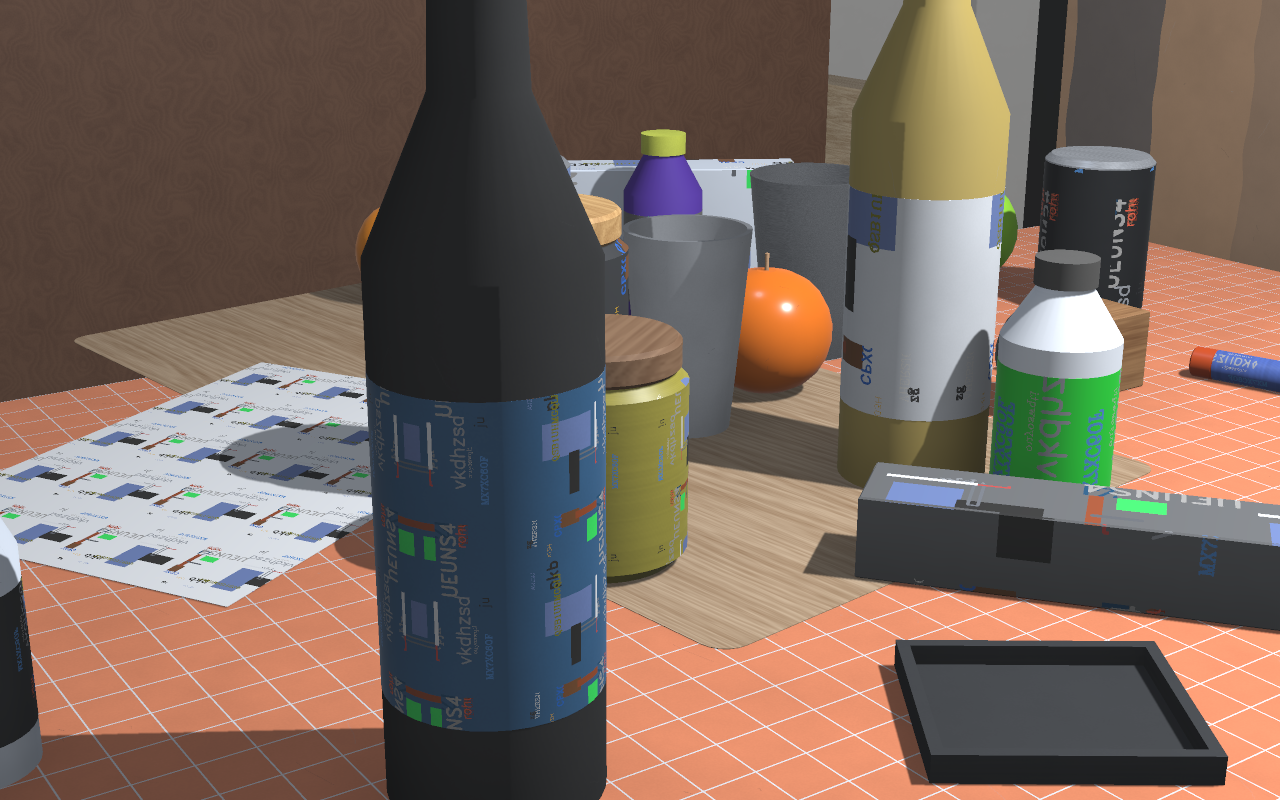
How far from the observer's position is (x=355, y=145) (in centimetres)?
143.0

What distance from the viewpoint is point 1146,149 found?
4.505 ft

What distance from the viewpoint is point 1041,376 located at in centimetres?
77.6

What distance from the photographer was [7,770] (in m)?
0.574

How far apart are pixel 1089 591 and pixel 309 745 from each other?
33.1cm

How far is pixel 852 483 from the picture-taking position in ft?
2.797

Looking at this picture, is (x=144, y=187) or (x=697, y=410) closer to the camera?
(x=697, y=410)

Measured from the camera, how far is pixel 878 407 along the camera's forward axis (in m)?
0.828

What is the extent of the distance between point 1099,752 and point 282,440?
49.7 centimetres

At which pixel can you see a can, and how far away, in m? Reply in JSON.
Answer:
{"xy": [1101, 213], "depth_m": 1.126}

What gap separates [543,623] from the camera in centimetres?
52.5

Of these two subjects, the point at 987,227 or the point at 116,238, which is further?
the point at 116,238

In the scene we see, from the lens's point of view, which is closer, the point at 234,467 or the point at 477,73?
the point at 477,73

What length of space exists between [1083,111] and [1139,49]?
77 mm

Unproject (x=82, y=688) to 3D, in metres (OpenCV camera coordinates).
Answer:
(-0.214, 0.111, 0.642)

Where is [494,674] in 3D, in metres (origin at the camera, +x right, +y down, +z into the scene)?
(-0.046, 0.086, 0.525)

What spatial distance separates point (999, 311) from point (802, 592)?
50.6 centimetres

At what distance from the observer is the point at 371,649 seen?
67.4 centimetres
